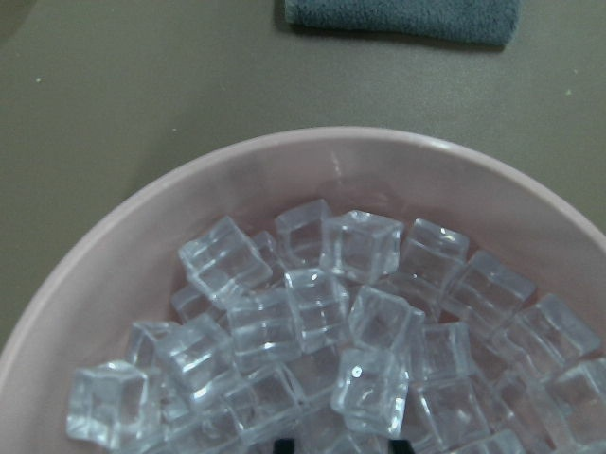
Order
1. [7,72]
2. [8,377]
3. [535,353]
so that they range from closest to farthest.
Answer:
1. [8,377]
2. [535,353]
3. [7,72]

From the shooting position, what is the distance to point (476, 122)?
230mm

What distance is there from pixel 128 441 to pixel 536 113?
24.1 centimetres

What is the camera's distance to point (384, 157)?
0.134 m

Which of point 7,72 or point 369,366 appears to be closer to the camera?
point 369,366

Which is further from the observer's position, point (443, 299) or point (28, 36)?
point (28, 36)

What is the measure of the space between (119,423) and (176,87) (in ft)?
0.524

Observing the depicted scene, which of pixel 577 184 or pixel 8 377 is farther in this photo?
pixel 577 184

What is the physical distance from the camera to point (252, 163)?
0.131 meters

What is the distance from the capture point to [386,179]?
14.4 centimetres

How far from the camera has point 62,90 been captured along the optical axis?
8.85 inches

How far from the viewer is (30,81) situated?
0.225m

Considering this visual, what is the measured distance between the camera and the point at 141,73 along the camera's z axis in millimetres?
227

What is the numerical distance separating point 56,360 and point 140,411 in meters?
0.034

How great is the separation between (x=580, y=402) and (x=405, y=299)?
65 mm

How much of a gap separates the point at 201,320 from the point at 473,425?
0.106 m

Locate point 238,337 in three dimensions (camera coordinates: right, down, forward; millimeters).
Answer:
(-24, 41, 159)

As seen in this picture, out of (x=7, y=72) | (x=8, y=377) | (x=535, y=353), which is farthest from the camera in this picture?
(x=7, y=72)

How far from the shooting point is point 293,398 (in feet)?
0.522

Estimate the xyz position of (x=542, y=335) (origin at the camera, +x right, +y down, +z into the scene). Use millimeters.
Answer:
(83, 38, 153)

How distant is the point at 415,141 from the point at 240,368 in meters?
0.100

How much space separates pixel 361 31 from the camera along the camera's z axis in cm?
23.4

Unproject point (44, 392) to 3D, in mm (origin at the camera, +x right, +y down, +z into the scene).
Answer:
(-79, 51, 133)
